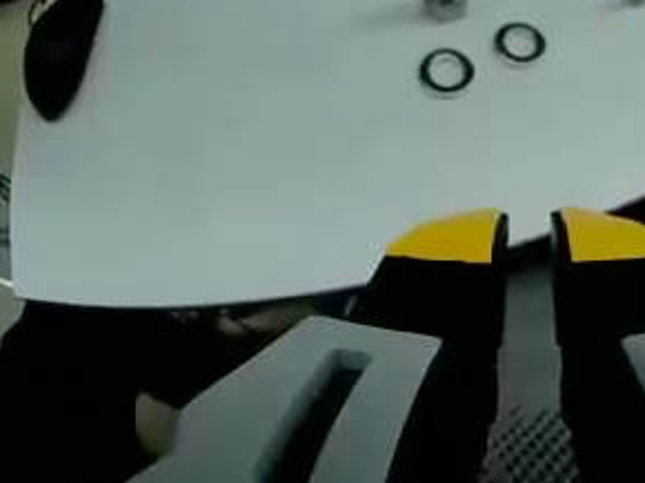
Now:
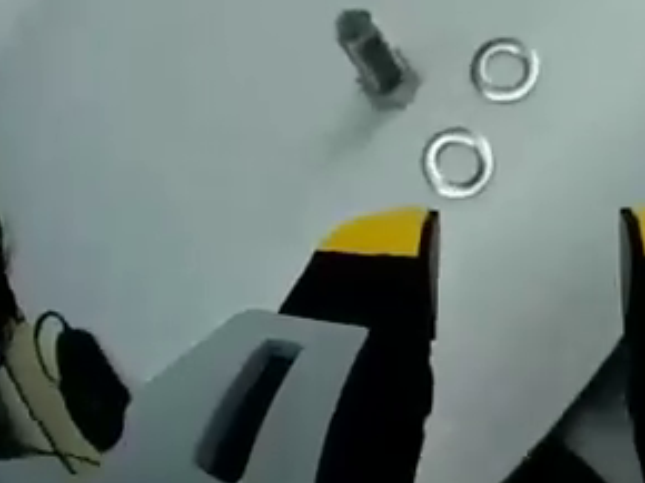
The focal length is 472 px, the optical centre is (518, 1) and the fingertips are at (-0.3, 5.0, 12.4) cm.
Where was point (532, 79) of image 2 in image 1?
[536, 61]
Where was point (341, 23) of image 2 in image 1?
out of view
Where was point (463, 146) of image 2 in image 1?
[460, 67]
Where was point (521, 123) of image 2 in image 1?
[509, 80]
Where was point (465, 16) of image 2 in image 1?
out of view
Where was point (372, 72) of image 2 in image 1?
out of view
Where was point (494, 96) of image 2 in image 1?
[503, 56]
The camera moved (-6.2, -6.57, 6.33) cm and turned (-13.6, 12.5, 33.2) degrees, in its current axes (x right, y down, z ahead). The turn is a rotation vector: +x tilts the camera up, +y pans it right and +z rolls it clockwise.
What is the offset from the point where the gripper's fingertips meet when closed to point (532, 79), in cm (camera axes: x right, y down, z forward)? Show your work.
Same point in image 1: (536, 61)
Lens distortion: small
Corrected for the turn = (536, 61) rotated by (13.6, -12.5, -33.2) degrees = (436, -36)
Parallax in y = -36 − 79 = -115 px
Pixels from centre = -36 − 1 = -37 px
Depth = (focal length × move down − pixels from centre × move ahead) ÷ parallax = (472 × (-6.57) − (-37) × 6.33) ÷ (-115) = (-3101.04 − (-234.21)) ÷ (-115) = -2866.83 ÷ (-115) = 24.9 cm
Right of the camera = (x − centre x) × depth ÷ focal length = (532 − 518) × 24.9 ÷ 472 = 0.7 cm
Down from the camera = (y − centre y) × depth ÷ focal length = (79 − 1) × 24.9 ÷ 472 = 4.1 cm
Offset = (right, down, depth) − fingertips = (0.7, 4.1, 24.9) − (-0.3, 5.0, 12.4) = (1.0, -0.9, 12.5) cm
Between the fingers? no
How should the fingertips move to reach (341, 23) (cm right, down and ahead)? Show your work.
Same point in image 1: out of view, so can't triangulate
Estimated depth ≈ 19.1 cm
Right of the camera ≈ -7.6 cm
Down from the camera ≈ 0.9 cm
Offset = (right, down, depth) − fingertips = (-7.6, 0.9, 19.1) − (-0.3, 5.0, 12.4) = (-7.3, -4.1, 6.7) cm
Between the fingers? no
